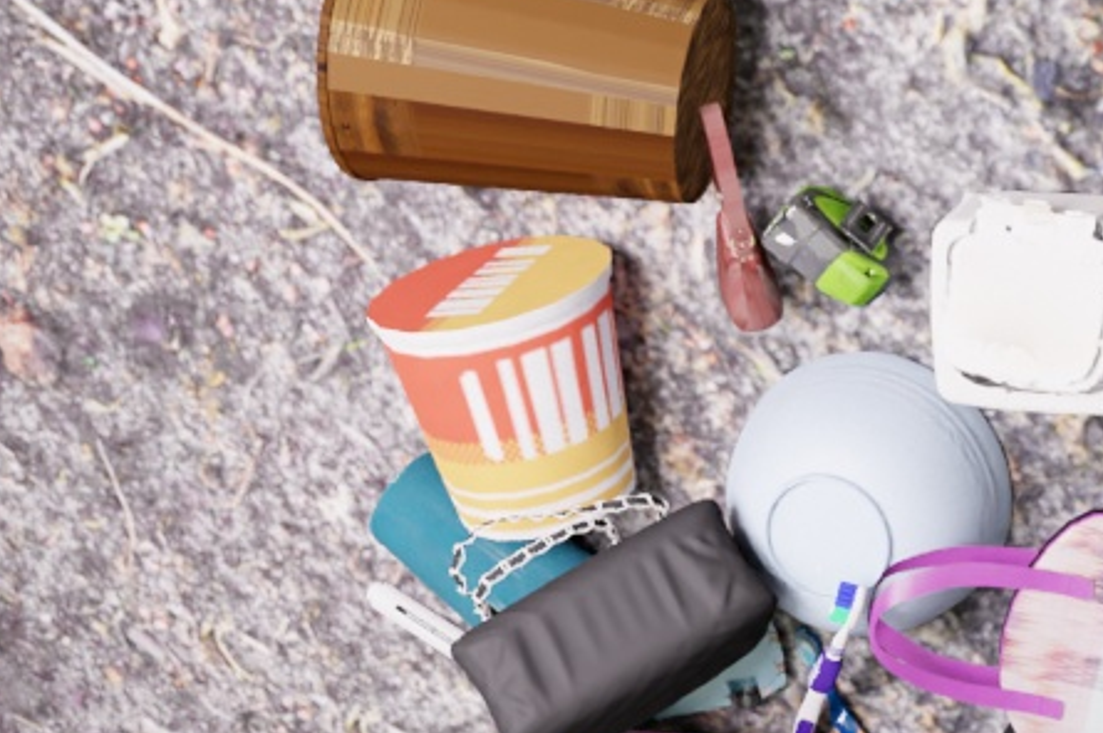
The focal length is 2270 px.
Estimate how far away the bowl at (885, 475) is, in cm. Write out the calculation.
Opposite edges: (745, 542), (987, 420)
Real size ≈ 13.7 cm
Size in pixels = √((987 − 745)² + (542 − 420)²) = 271 px
Depth = focal length × real size ÷ size in pixels = 2270 × 13.7 ÷ 271 = 114.8 cm
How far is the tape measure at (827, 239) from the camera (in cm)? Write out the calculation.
Opposite edges: (773, 216), (885, 287)
Real size ≈ 6.4 cm
Size in pixels = √((885 − 773)² + (287 − 216)²) = 133 px
Depth = focal length × real size ÷ size in pixels = 2270 × 6.4 ÷ 133 = 109.2 cm
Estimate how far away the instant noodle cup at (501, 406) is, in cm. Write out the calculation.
Opposite edges: (470, 247), (586, 508)
Real size ≈ 14.6 cm
Size in pixels = √((586 − 470)² + (508 − 247)²) = 286 px
Depth = focal length × real size ÷ size in pixels = 2270 × 14.6 ÷ 286 = 115.9 cm
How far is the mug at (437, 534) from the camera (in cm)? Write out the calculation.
Opposite edges: (390, 481), (560, 576)
Real size ≈ 10.6 cm
Size in pixels = √((560 − 390)² + (576 − 481)²) = 195 px
Depth = focal length × real size ÷ size in pixels = 2270 × 10.6 ÷ 195 = 123.4 cm
